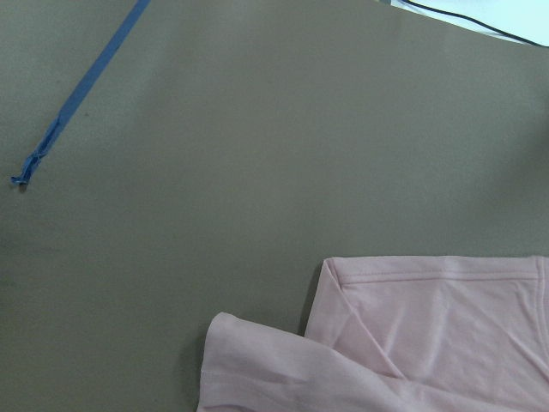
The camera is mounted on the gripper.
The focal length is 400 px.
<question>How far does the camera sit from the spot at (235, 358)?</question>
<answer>About 0.218 m from the camera.</answer>
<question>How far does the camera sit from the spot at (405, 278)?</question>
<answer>About 0.244 m from the camera.</answer>
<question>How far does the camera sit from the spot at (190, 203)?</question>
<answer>About 0.254 m from the camera.</answer>
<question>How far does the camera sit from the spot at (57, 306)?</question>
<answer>About 0.224 m from the camera.</answer>
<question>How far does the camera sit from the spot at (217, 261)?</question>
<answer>About 0.241 m from the camera.</answer>
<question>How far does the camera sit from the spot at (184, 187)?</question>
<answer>About 0.259 m from the camera.</answer>
